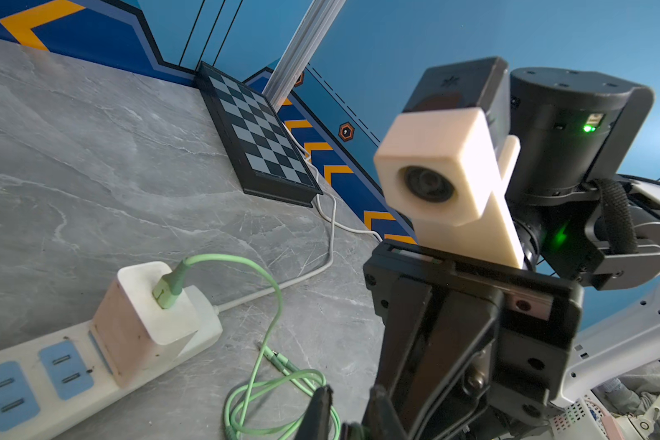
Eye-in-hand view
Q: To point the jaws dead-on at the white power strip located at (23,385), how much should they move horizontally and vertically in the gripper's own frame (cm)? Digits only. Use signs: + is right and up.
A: -18.1, -4.9
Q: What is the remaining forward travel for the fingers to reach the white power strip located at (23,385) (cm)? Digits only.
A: 4.2
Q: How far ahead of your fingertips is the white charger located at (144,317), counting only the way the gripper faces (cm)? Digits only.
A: 6.6
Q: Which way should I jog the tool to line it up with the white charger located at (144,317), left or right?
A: left
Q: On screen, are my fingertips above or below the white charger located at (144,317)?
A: below
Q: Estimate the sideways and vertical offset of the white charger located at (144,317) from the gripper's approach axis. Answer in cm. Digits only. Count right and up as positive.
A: -12.1, -2.4
